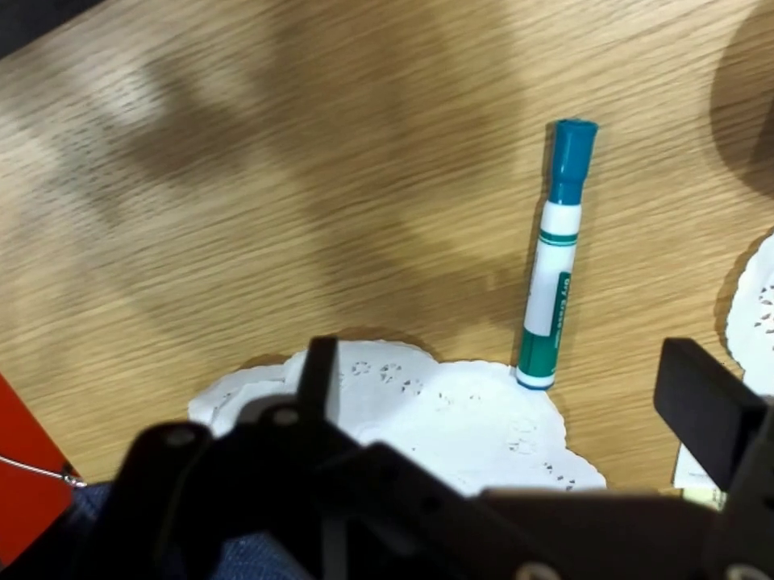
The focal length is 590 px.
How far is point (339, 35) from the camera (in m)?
0.248
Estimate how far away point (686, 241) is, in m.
0.272
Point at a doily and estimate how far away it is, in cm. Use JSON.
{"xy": [479, 429], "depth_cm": 33.0}
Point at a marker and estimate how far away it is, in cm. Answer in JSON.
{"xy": [576, 131], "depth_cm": 24.5}
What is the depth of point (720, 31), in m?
0.233
